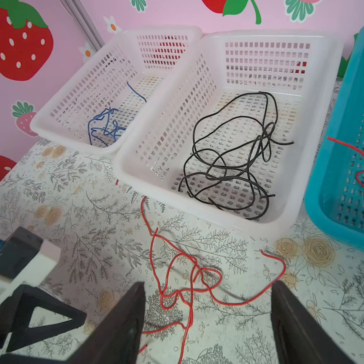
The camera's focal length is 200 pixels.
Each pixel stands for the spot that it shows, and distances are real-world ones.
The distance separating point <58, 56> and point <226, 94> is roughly 54.8 cm.
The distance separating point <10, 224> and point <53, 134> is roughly 22.9 cm.
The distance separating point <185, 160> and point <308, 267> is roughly 26.8 cm.
